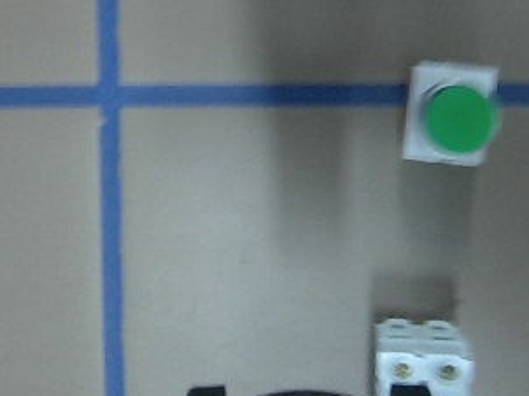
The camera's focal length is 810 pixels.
**After rotating the image 180 degrees, would the white breaker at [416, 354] be shown lower than the green-capped push button at [458, 114]?
1) no
2) yes**
1

**Swinging the camera left or right would put the white breaker farther from the centre of view. Which is it?
1) right
2) left**
2

